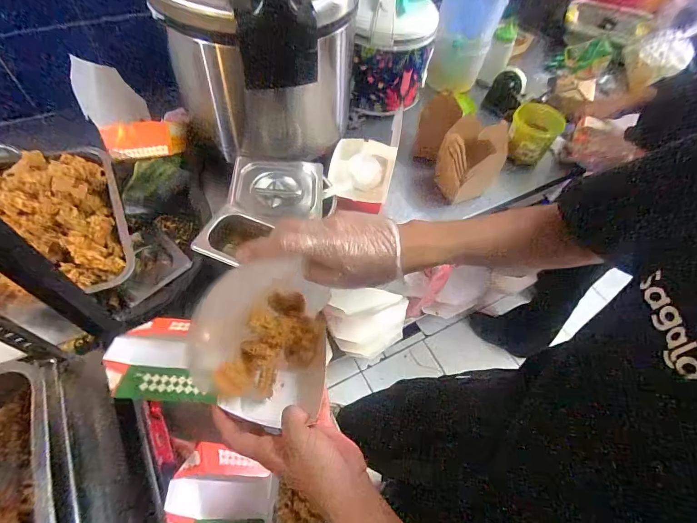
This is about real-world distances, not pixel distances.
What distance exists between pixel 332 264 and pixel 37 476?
35.3 centimetres

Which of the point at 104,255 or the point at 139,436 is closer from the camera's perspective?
the point at 139,436

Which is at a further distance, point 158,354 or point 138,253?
point 138,253

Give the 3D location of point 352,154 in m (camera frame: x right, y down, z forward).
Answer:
(0.009, -0.244, 0.835)

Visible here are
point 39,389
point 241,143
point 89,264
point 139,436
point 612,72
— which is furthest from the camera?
point 612,72

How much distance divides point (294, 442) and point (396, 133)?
0.841m

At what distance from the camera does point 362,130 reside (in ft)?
3.134

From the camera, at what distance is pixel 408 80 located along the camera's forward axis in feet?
2.933

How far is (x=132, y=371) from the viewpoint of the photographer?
15.19 inches

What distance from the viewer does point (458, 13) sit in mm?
889

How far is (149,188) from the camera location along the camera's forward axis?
657 millimetres

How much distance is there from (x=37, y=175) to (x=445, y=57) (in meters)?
0.895

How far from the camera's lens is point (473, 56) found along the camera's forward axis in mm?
954

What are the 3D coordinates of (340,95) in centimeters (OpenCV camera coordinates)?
(-1.9, -39.2, 86.3)

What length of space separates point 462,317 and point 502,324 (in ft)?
0.525

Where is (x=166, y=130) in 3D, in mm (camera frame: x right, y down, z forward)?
(-334, -240, 669)

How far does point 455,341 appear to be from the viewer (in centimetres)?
146.0

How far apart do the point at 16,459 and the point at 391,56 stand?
916 millimetres

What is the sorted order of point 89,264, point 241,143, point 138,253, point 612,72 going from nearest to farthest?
point 89,264 → point 138,253 → point 241,143 → point 612,72

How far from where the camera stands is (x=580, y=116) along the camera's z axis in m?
0.908

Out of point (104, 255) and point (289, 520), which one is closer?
point (289, 520)

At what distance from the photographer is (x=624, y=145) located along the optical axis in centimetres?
84.8

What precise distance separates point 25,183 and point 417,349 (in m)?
1.269
